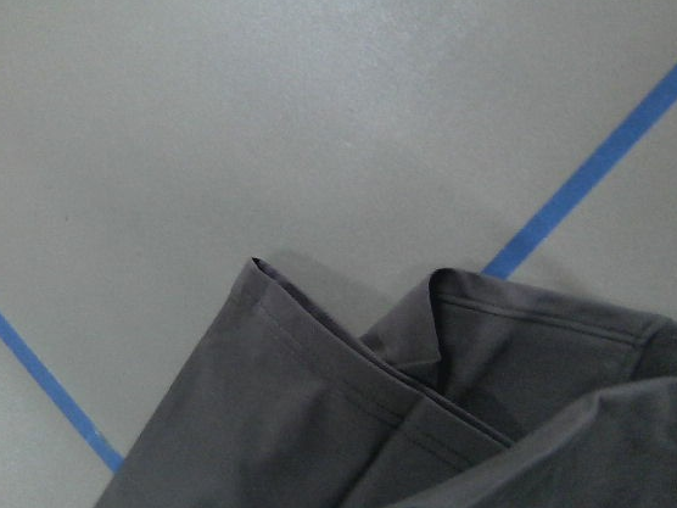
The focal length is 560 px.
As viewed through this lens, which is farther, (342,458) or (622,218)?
(342,458)

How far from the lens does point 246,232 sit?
27.6 cm

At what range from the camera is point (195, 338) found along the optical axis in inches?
11.10

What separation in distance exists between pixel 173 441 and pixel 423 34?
23.2 cm

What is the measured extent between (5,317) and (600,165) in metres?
0.317

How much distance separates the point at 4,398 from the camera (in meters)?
0.311

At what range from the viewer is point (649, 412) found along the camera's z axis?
21.9 cm

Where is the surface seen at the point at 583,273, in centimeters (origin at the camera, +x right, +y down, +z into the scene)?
(10.2, 0.8, 23.7)

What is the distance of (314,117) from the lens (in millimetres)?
267

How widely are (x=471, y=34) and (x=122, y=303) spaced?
217 mm

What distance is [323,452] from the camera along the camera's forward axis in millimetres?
261

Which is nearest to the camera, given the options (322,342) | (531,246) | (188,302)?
(531,246)

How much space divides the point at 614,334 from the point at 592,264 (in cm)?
2.9

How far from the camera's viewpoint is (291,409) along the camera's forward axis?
10.48 inches

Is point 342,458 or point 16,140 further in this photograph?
point 16,140

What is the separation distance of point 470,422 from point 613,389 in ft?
0.191

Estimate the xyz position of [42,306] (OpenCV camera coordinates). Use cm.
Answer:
(-16.5, 2.9, 30.7)

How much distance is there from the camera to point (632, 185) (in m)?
0.236

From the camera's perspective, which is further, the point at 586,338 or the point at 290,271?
the point at 290,271

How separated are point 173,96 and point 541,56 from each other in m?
0.178

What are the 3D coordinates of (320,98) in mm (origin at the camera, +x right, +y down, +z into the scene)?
(-8, -74, 267)

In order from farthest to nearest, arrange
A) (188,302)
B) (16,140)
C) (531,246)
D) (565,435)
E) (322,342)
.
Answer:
(16,140)
(188,302)
(322,342)
(531,246)
(565,435)

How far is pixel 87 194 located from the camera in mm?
303
